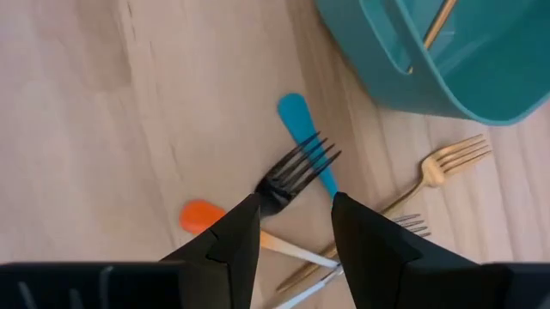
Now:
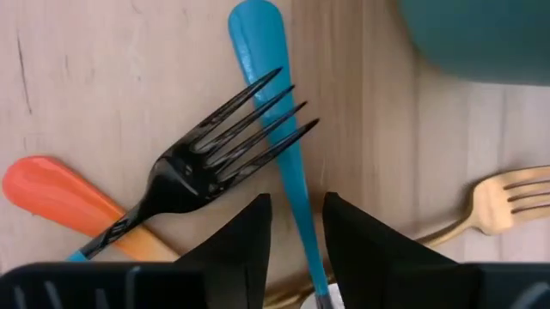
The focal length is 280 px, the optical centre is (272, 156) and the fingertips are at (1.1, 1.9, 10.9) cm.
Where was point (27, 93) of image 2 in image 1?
[179, 169]
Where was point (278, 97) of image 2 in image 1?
[314, 145]
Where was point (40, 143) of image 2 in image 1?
[190, 194]
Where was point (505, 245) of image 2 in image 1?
[446, 191]
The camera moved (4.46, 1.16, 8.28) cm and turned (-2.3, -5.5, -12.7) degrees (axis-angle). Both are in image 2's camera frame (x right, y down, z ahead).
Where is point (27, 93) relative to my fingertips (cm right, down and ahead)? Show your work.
Same point in image 1: (179, 169)
Lens distortion: small
Corrected for the turn = (179, 169) rotated by (2.3, 5.5, 12.7) degrees = (208, 140)
Shift in x = 208 − 27 = 181 px
Pixels from centre = 208 − 272 = -64 px
Depth = (focal length × move right − pixels from centre × move ahead) / shift = (280 × 4.46 − (-64) × 8.28) / 181 = (1248.8 − (-529.92)) / 181 = 1778.72 / 181 = 9.8 cm
Right of the camera = (x − centre x) × depth / focal length = (27 − 272) × 9.8 / 280 = -8.6 cm
Down from the camera = (y − centre y) × depth / focal length = (93 − 156) × 9.8 / 280 = -2.2 cm
Offset = (right, down, depth) − fingertips = (-8.6, -2.2, 9.8) − (1.1, 1.9, 10.9) = (-9.7, -4.1, -1.1) cm
Between the fingers? no
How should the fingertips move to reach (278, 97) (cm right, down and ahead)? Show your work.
Same point in image 1: (314, 145)
Lens distortion: small
Corrected for the turn = (314, 145) rotated by (2.3, 5.5, 12.7) degrees = (345, 146)
Shift in x = 345 − 278 = 67 px
Pixels from centre = 345 − 272 = 73 px
Depth = (focal length × move right − pixels from centre × move ahead) / shift = (280 × 4.46 − 73 × 8.28) / 67 = (1248.8 − 604.44) / 67 = 644.36 / 67 = 9.6 cm
Right of the camera = (x − centre x) × depth / focal length = (278 − 272) × 9.6 / 280 = 0.2 cm
Down from the camera = (y − centre y) × depth / focal length = (97 − 156) × 9.6 / 280 = -2.0 cm
Offset = (right, down, depth) − fingertips = (0.2, -2.0, 9.6) − (1.1, 1.9, 10.9) = (-0.9, -3.9, -1.3) cm
Between the fingers? no
